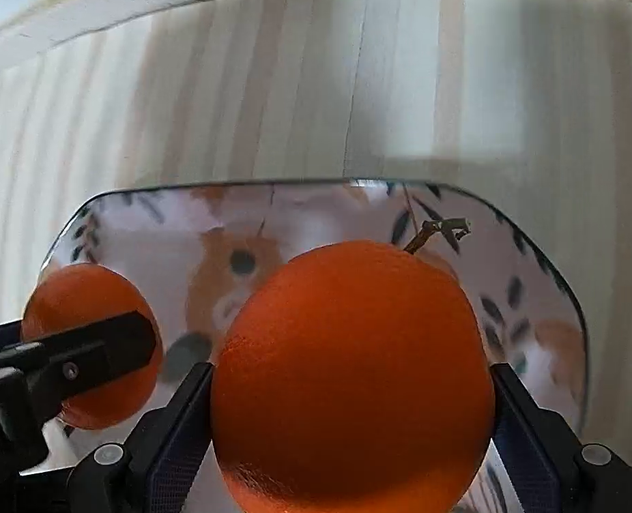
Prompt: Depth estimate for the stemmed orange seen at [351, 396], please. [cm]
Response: roughly 8cm

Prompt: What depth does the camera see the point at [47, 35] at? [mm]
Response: roughly 246mm

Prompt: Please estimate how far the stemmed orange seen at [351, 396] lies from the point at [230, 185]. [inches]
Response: roughly 5in

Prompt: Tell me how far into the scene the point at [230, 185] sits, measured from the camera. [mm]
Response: roughly 172mm

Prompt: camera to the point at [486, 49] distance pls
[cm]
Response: roughly 16cm

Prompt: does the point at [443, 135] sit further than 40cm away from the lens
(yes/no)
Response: no

